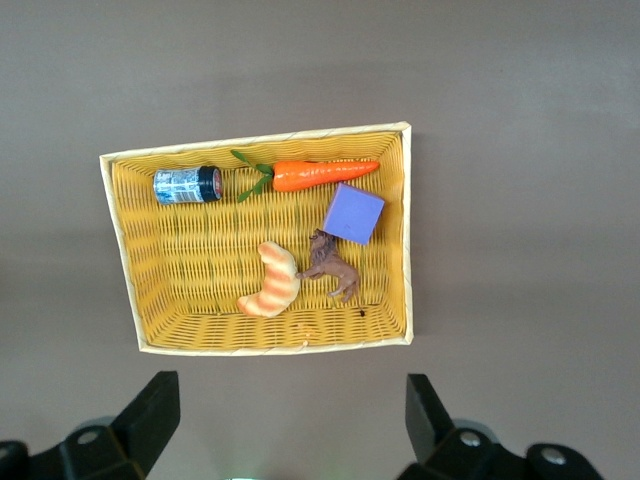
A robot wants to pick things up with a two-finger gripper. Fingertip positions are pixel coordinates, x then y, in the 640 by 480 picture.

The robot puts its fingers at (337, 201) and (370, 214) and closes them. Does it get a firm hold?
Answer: No

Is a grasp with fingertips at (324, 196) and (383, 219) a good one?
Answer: Yes

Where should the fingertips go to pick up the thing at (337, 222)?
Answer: [[323, 200], [381, 222]]

